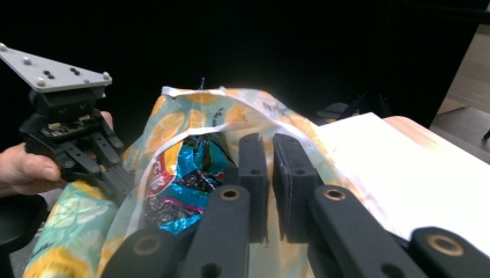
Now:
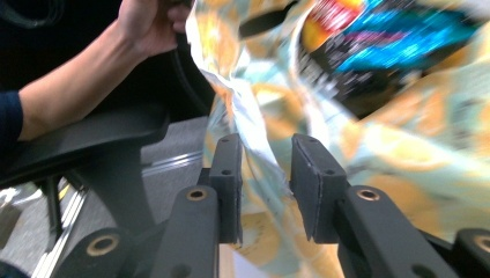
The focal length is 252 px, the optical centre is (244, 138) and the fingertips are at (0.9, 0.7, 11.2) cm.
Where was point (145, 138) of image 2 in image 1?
[12, 243]
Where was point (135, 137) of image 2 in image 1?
[3, 244]
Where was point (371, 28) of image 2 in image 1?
[179, 196]
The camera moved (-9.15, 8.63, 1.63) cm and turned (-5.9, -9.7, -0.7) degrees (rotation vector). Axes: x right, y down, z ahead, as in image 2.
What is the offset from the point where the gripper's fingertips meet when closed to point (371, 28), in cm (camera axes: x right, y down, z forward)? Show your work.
In image 1: (179, 196)
Lens distortion: small
With the camera's turn undone = (179, 196) rotated by (5.9, 9.7, 0.7) degrees = (223, 167)
Disparity in x = 223 - 371 = -148 px
Pixels from centre = 223 - 244 = -21 px
Depth = (focal length * move right - pixels from centre * move ahead) / disparity = (252 * (-9.15) - (-21) * 1.63) / (-148) = (-2305.8 - (-34.23)) / (-148) = -2271.57 / (-148) = 15.3 cm
Right of the camera = (x - centre x) * depth / focal length = (371 - 244) * 15.3 / 252 = 7.7 cm
Down from the camera = (y - centre y) * depth / focal length = (28 - 138) * 15.3 / 252 = -6.7 cm
Offset = (right, down, depth) - fingertips = (7.7, -6.7, 15.3) - (0.9, 0.7, 11.2) = (6.8, -7.4, 4.1) cm
Would the fingertips close on that exact spot? no
